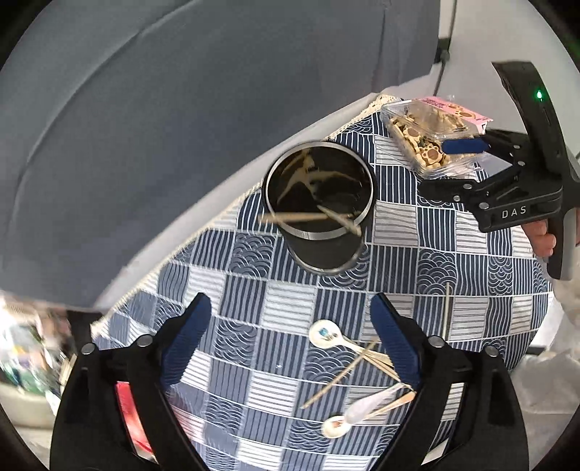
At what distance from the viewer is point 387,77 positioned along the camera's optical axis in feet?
1.217

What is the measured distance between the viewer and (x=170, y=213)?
378 millimetres

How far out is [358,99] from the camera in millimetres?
398

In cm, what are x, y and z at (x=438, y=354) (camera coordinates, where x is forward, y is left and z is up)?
(6.2, -5.7, -4.5)

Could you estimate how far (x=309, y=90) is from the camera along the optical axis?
0.320 metres

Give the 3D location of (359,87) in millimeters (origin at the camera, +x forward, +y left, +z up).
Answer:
(368, -144, 302)

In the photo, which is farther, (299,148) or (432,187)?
(299,148)

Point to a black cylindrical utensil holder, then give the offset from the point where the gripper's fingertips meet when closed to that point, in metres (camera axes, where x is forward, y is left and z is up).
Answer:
[323,252], offset (0.093, -0.035, 0.018)

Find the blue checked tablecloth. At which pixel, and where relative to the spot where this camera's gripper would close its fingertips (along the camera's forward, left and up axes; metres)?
(276,312), offset (0.194, 0.019, -0.081)

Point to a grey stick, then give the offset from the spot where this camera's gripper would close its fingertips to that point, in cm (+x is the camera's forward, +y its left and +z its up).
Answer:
(446, 311), offset (13.9, -24.5, -8.4)

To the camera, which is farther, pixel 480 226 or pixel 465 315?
pixel 465 315

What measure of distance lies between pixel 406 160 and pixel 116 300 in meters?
0.735

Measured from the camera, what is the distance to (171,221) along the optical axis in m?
0.396

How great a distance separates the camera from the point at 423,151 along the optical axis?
31.5 centimetres

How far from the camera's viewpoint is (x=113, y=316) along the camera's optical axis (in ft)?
1.219

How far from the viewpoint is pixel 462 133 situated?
0.316m

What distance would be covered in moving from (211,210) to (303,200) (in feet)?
0.723

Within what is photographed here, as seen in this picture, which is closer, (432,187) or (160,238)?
(432,187)

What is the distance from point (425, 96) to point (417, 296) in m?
0.560

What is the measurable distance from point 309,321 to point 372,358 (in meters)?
0.111
